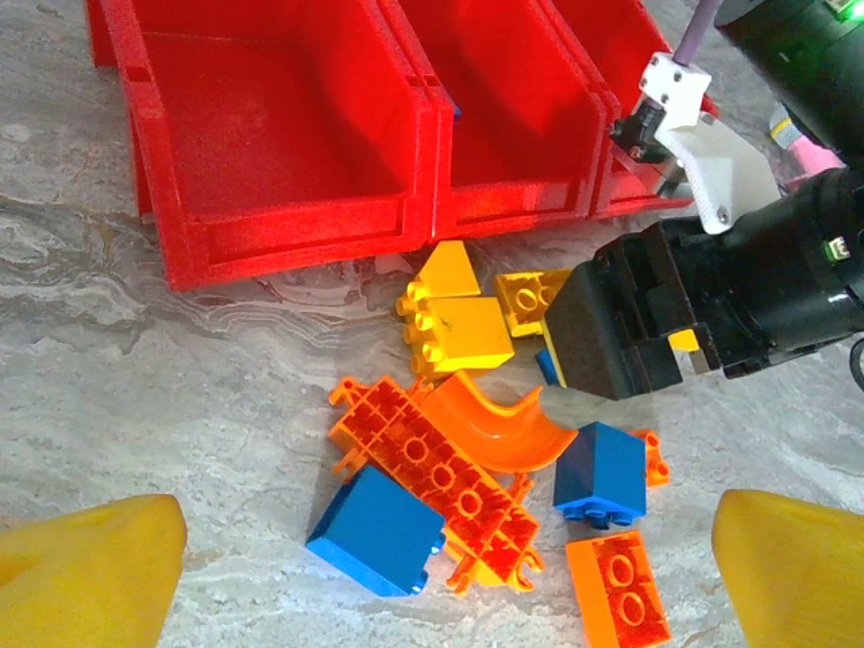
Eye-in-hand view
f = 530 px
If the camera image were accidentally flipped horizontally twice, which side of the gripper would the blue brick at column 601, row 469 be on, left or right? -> right
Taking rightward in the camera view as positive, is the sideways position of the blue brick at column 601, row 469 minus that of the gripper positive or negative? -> positive
